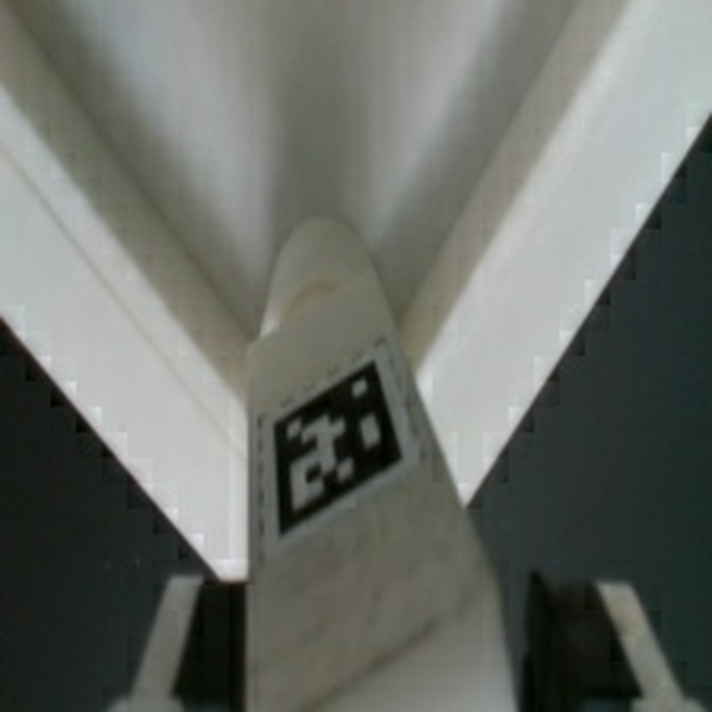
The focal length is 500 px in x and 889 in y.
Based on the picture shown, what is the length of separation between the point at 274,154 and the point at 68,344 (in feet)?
0.20

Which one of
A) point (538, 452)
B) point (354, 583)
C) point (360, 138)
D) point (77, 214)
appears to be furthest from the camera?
point (538, 452)

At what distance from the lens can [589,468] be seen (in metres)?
0.17

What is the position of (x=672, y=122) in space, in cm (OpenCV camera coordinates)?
(7.5, -3.1, 12.1)

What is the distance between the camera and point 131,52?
13.6 cm

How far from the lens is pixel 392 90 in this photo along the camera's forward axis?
0.14m

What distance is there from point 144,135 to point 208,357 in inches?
1.68

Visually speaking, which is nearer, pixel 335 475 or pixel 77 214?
pixel 335 475

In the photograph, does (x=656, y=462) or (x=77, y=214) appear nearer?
(x=77, y=214)

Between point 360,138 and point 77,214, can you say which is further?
point 360,138

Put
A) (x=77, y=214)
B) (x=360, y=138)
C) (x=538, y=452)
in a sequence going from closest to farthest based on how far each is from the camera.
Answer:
(x=77, y=214), (x=360, y=138), (x=538, y=452)

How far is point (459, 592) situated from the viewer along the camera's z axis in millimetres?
64

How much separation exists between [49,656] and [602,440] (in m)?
0.20

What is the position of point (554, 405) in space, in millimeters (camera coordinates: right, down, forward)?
(64, 10, 168)

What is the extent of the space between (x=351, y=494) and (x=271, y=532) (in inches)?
0.51

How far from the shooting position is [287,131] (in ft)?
0.47

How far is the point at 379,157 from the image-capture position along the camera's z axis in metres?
0.14

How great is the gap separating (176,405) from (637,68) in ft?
0.40

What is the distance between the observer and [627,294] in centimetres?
16.1

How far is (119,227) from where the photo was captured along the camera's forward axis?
0.12m

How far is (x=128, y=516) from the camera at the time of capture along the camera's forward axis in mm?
166

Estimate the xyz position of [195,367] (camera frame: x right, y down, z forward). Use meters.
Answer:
(-0.042, 0.002, 0.128)
